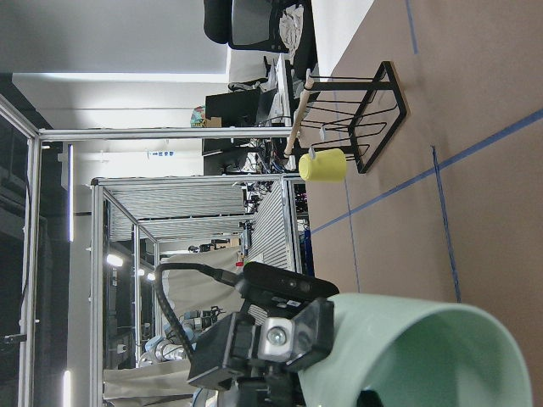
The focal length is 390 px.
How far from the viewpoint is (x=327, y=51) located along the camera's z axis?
1449 millimetres

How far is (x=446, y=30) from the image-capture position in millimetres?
589

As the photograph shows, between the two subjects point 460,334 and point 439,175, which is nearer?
point 460,334

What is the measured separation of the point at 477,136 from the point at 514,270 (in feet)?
0.600

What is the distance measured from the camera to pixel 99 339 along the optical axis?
5.761 ft

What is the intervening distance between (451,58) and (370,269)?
49.9 cm

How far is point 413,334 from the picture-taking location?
0.223m

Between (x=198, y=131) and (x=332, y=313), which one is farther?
(x=198, y=131)

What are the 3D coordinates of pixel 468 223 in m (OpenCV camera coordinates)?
(0.282, 0.030, 0.563)

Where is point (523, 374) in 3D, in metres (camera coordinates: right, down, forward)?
(0.128, 0.087, 0.198)

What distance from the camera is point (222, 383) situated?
247 mm

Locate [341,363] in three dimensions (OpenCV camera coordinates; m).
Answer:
(0.027, 0.064, 0.156)

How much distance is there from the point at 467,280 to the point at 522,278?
0.103 meters

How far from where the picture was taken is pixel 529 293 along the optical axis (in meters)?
0.462

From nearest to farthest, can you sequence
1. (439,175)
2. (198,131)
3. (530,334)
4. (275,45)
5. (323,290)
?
1. (323,290)
2. (530,334)
3. (439,175)
4. (198,131)
5. (275,45)

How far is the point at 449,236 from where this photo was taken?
610 millimetres

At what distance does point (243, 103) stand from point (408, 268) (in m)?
1.790

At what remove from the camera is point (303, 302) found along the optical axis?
31.9cm

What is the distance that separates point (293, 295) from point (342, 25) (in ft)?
3.887

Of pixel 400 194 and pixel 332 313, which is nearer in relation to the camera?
pixel 332 313

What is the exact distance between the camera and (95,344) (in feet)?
5.708

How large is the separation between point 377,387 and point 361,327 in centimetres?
12.3

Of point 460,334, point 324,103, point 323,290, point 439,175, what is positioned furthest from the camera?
point 324,103
